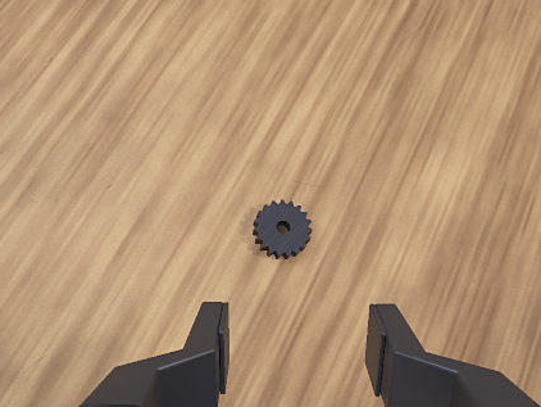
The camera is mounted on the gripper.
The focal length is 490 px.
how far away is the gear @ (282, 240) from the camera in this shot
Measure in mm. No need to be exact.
265 millimetres.
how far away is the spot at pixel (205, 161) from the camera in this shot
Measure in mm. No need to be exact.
283 millimetres.
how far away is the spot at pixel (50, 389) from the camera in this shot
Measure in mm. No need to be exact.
233 millimetres.
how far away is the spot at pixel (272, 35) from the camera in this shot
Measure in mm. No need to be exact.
318 millimetres.
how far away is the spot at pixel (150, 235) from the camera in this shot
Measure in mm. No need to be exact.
265 millimetres.
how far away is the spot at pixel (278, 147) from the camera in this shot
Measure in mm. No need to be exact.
292 millimetres.
